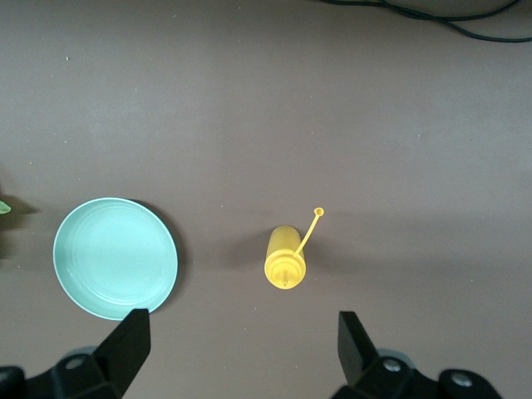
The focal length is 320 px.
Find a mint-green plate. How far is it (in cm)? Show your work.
Location: (115, 253)
Endpoints: (56, 273), (173, 241)
Apparent span = √((173 − 56)² + (273 − 241)²) = 121 px
True span ≈ 19.7 cm
Distance from the camera = focal length × true span / apparent span = 320 × 19.7 / 121 = 52.1 cm
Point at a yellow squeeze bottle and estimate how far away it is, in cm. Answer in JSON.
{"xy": [285, 268], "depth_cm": 35.9}
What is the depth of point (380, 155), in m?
0.48
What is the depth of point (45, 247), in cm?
52.8
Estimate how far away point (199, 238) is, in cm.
51.4
